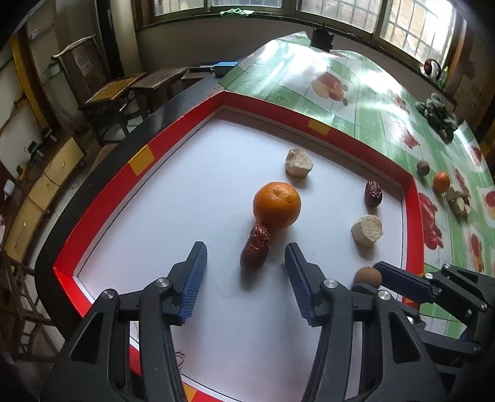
Suppose the robot spins its wrist half a turn around the camera's viewing axis. Would the round brown fruit at column 367, row 276 then appear right or left of the red date at column 255, row 245?

Left

In this frame rotated by 180 degrees, is the red date at column 255, row 245 to the right or left of the round brown fruit at column 367, row 276?

Right

